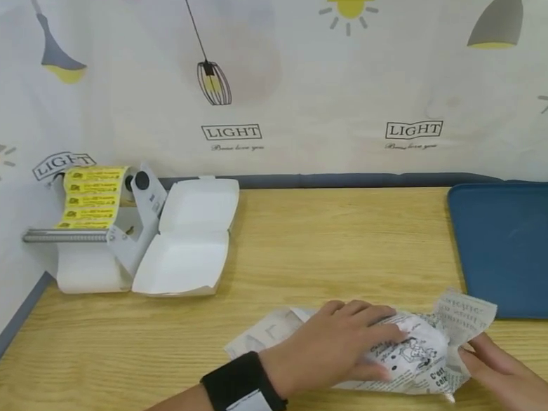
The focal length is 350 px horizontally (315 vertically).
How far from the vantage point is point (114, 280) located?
1.766 ft

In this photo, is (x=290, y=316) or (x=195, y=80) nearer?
(x=290, y=316)

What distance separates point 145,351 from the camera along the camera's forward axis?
492 millimetres

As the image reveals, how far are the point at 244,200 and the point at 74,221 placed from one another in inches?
9.95

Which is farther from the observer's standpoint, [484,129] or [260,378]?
[484,129]

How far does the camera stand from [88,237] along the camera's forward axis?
52.6 cm

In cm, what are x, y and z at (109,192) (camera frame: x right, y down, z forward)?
(-23.0, -1.8, 55.6)

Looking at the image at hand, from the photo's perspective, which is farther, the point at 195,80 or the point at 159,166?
the point at 159,166

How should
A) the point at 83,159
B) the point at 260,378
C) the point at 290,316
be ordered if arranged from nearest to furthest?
the point at 260,378 < the point at 290,316 < the point at 83,159

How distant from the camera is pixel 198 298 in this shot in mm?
539

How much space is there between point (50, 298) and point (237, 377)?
1.313 feet

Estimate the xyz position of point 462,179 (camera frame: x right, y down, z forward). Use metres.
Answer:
(0.343, -0.053, 0.600)

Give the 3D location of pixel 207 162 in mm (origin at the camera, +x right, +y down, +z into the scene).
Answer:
(-112, -82, 651)

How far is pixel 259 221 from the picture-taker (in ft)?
2.02

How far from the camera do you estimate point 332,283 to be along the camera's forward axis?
0.51 metres

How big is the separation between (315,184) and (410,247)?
8.93 inches

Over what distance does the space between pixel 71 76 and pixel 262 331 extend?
0.44 meters

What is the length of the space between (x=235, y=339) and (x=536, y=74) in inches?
22.25

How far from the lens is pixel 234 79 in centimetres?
52.5

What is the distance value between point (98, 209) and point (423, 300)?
0.48m

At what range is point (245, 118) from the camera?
579mm

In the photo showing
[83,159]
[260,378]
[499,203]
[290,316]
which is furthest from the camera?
[83,159]

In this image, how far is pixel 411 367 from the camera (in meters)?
0.36
